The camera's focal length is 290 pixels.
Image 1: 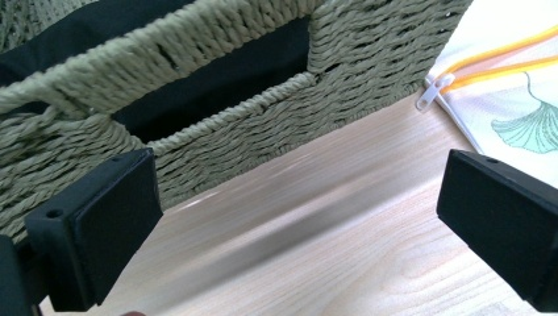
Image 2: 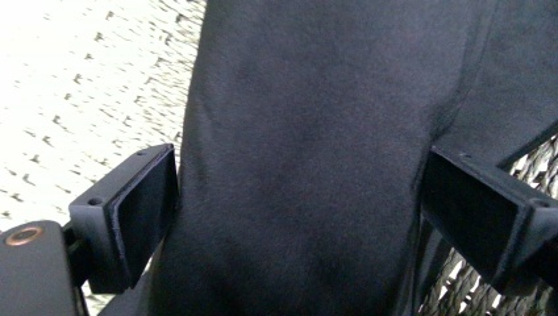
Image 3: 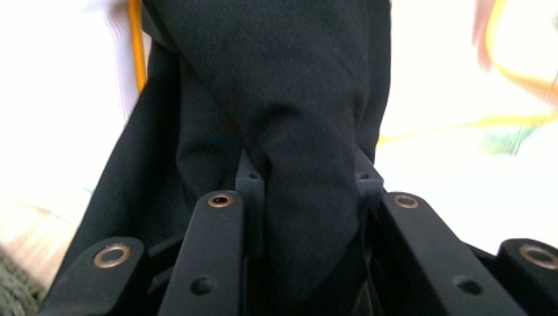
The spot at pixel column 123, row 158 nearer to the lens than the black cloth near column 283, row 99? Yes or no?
No
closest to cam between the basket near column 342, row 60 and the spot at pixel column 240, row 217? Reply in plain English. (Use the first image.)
Measured from the camera, the closer of the basket near column 342, row 60 and the spot at pixel column 240, row 217 is the basket near column 342, row 60.
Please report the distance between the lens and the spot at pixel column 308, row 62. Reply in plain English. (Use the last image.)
The estimated depth of the spot at pixel column 308, row 62 from the camera is 3.3 inches.
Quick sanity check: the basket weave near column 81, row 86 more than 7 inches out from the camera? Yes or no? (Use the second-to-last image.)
No
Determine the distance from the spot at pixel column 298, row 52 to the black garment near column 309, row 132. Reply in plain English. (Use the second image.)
The vector from the spot at pixel column 298, row 52 to the black garment near column 309, row 132 has a length of 0.9 inches.
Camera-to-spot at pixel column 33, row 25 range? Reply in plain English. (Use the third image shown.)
Along the camera's viewing axis, the spot at pixel column 33, row 25 is 5.9 inches out.
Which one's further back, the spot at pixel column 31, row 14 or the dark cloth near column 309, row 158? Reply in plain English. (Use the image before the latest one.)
Measured from the camera, the farther of the spot at pixel column 31, row 14 and the dark cloth near column 309, row 158 is the spot at pixel column 31, row 14.
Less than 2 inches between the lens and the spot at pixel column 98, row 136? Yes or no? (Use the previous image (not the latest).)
No
